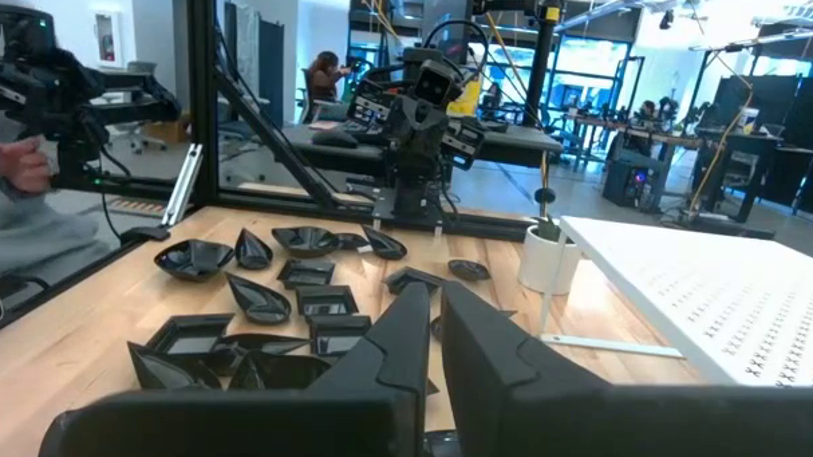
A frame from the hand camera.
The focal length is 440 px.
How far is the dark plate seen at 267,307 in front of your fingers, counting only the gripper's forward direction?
298 millimetres.
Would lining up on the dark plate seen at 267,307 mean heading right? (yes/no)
No.
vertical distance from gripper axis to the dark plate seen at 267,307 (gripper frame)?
Down by 184 millimetres.
